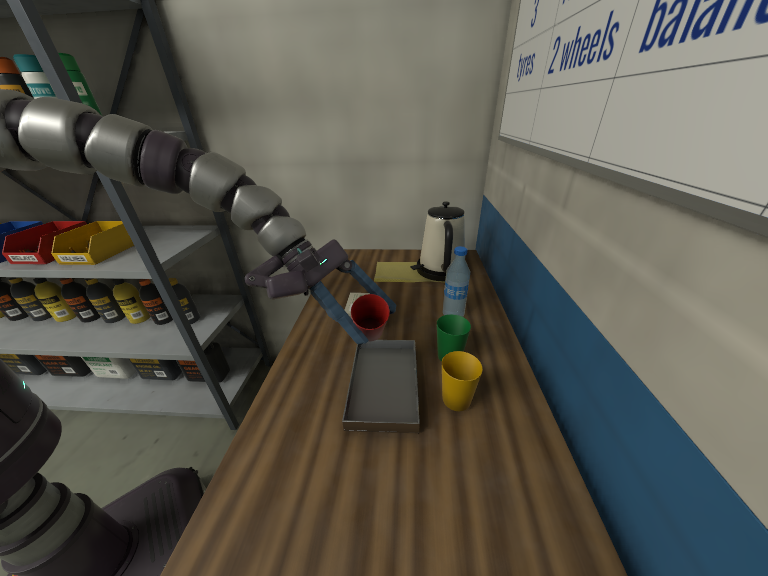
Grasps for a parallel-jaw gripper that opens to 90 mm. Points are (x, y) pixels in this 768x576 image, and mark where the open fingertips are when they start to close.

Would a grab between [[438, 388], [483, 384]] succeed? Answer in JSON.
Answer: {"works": true}

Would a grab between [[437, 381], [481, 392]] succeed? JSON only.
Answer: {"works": true}

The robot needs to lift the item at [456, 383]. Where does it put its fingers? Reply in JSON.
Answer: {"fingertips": [[437, 384], [482, 391]]}

